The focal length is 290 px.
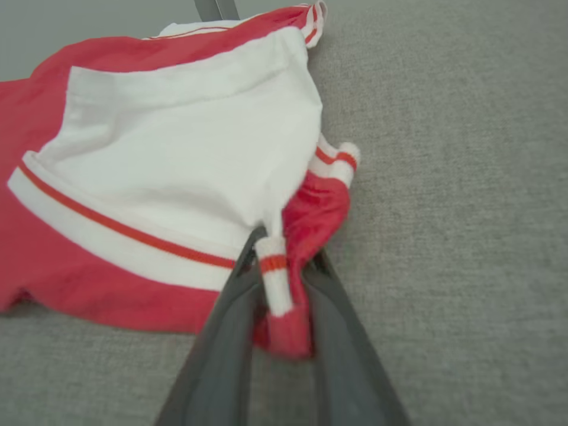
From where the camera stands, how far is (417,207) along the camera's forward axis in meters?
0.103

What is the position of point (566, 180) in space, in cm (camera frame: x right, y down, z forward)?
(9.4, -1.1, 9.8)

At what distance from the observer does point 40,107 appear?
190 millimetres

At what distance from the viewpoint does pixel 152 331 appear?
0.313 feet

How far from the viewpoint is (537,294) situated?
0.265ft

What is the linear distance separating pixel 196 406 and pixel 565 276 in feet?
0.329

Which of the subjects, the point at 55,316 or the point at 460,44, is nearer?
the point at 55,316

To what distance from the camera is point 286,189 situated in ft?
0.321

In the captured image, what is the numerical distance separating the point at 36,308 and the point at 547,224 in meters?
0.183

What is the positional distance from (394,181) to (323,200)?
33 mm

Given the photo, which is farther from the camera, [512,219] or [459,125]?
[459,125]

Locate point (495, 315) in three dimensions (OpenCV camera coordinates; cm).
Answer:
(5.7, 2.8, 8.0)

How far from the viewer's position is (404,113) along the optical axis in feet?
0.432

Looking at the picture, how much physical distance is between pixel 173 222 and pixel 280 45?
0.323 ft

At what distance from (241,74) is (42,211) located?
10.9 cm

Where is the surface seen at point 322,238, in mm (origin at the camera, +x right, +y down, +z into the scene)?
(11, 7, 87)

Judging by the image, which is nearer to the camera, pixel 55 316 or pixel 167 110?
pixel 55 316

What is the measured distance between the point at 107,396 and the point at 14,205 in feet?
0.342

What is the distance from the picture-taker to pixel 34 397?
91 millimetres

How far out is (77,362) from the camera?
0.094 metres

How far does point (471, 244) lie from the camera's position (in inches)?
3.62

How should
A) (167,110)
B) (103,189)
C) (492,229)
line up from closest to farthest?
(492,229), (103,189), (167,110)

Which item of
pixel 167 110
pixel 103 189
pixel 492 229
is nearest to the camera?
pixel 492 229
